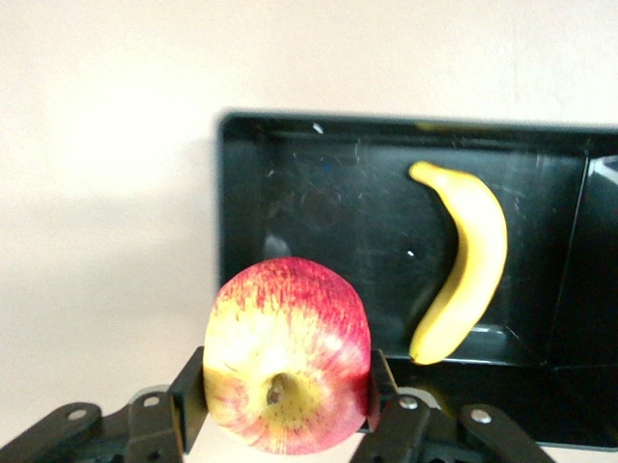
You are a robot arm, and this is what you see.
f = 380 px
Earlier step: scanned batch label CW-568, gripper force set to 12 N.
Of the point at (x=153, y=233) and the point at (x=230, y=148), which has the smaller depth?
The point at (x=230, y=148)

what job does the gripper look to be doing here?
Moving fruit at a tray

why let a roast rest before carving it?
Resting helps the meat hold on to its juices when it's cut.

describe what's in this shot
A gripper holds a red and yellow apple by a black tray with a banana in it, on a pale surface.

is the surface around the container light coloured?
Yes, it's pale

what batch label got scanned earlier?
The batch label scanned was CW-568.

